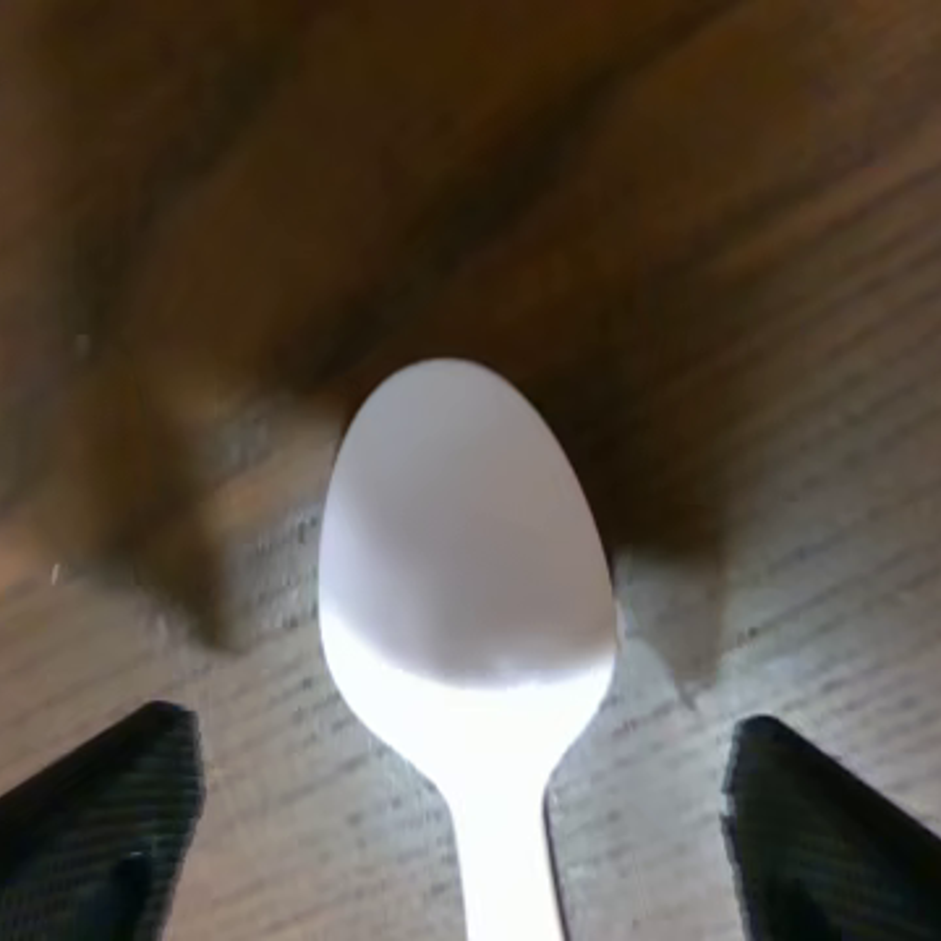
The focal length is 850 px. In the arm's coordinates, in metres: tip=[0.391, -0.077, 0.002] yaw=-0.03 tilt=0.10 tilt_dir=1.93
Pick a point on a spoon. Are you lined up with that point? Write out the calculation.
Spoon: at (469, 610)
Where the gripper would land: (460, 711)
Offset right in the image ≈ 0.001 m
Offset up in the image ≈ 0.015 m
Image right, in the arm's axes = (cos(yaw), sin(yaw)) = (cos(-0.03), sin(-0.03)) = (1.000, -0.030)
Image up, in the arm's axes = (-sin(yaw), cos(yaw)) = (0.030, 1.000)
Move = offset right × image right + offset up × image up = 0.001 × (1.000, -0.030) + 0.015 × (0.030, 1.000) = (0.001, 0.015) m
Goal = tip + move = (0.391, -0.077) + (0.001, 0.015) = (0.392, -0.062) m
Distance to move = √(0.001² + 0.015²) = 0.015 m
Lined up (within 0.02 m)? 0.015 < 0.02, so yes
